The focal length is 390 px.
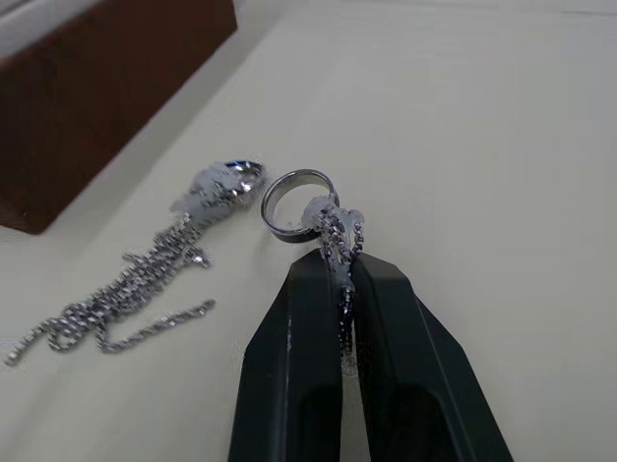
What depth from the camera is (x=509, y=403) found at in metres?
0.090

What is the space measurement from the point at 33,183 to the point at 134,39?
7.3cm

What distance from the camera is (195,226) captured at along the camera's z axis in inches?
5.13

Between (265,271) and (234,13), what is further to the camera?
(234,13)

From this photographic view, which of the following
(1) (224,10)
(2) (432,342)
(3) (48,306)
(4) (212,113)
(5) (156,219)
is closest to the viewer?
(2) (432,342)

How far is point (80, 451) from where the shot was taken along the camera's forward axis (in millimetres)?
90

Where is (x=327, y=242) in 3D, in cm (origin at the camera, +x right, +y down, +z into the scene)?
(0.5, 0.3, 10.4)

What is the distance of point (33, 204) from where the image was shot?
0.435 feet

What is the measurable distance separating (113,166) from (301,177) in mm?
85

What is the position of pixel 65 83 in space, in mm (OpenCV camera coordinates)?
(-86, -53, 134)

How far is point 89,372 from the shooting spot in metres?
0.103

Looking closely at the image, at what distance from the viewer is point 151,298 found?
11.6 centimetres

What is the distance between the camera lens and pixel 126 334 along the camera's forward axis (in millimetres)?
110

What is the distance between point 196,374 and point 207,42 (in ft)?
0.584

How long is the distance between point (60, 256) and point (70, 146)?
0.042 metres

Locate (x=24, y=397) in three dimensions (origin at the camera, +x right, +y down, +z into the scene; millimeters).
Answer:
(-74, 44, 99)

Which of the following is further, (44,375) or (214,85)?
(214,85)

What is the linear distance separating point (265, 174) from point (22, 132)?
0.081m

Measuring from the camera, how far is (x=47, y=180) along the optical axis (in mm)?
136

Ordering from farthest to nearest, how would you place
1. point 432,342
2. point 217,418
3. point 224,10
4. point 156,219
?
point 224,10
point 156,219
point 217,418
point 432,342

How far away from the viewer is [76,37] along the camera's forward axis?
135mm

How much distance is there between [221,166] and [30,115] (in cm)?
6.5
